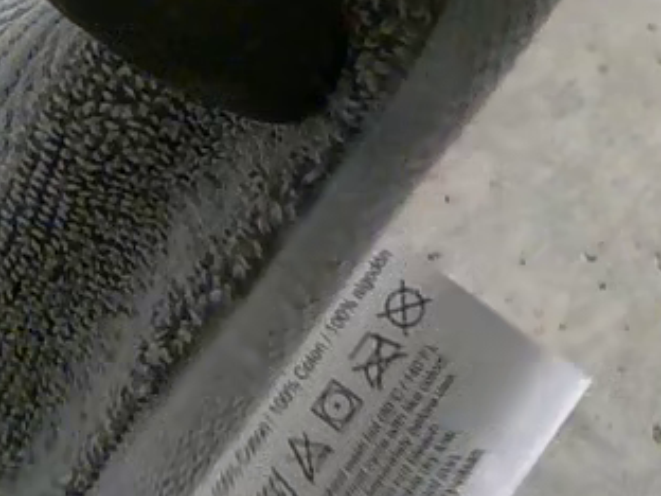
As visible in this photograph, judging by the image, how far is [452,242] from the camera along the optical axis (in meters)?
0.57

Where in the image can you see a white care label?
[405,458]

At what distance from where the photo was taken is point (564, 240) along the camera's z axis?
56.3 cm

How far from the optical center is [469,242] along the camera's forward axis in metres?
0.57

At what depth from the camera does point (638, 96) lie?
1.936ft

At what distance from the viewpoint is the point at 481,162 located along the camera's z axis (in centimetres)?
58.8

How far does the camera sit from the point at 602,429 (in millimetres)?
524

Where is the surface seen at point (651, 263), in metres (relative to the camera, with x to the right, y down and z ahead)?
(0.217, 0.011, 0.551)

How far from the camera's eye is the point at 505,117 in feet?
1.96

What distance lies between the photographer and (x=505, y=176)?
58.3 centimetres
